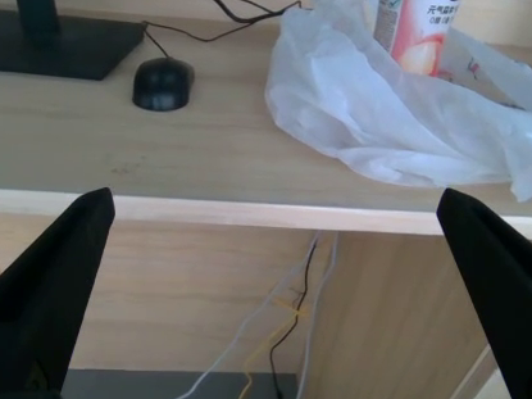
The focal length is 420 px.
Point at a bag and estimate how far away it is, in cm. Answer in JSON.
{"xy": [412, 128], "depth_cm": 28.4}
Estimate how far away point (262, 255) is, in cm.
89.9
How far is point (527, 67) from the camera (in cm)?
41.0
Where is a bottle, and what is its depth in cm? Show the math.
Position in the image: (418, 0)
Edge pixels: (377, 17), (448, 27)
Apparent size = √((448 - 377)² + (27 - 17)²) = 72 px
True size ≈ 5.3 cm
Distance from the camera = focal length × true size / apparent size = 420 × 5.3 / 72 = 30.9 cm
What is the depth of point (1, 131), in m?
0.31
